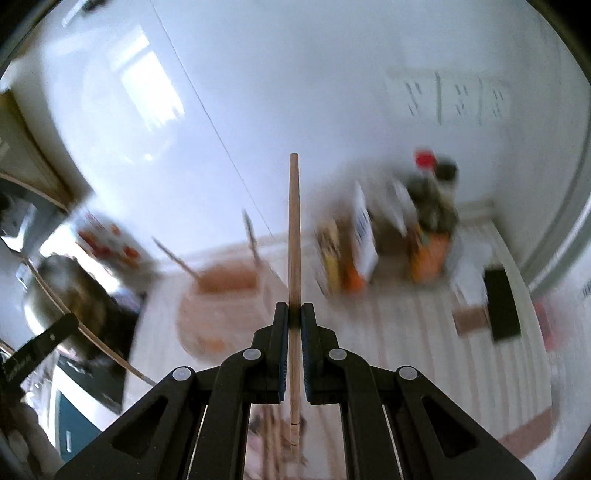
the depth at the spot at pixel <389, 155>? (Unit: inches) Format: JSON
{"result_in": 13.0}
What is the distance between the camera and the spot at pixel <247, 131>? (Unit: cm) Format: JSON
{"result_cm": 30.5}
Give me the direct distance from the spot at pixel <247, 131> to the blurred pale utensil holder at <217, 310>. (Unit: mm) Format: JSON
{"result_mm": 257}
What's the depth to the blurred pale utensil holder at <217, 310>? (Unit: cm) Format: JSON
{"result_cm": 24.1}
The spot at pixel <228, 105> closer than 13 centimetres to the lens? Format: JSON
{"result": false}
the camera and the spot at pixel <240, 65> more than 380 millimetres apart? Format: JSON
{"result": false}
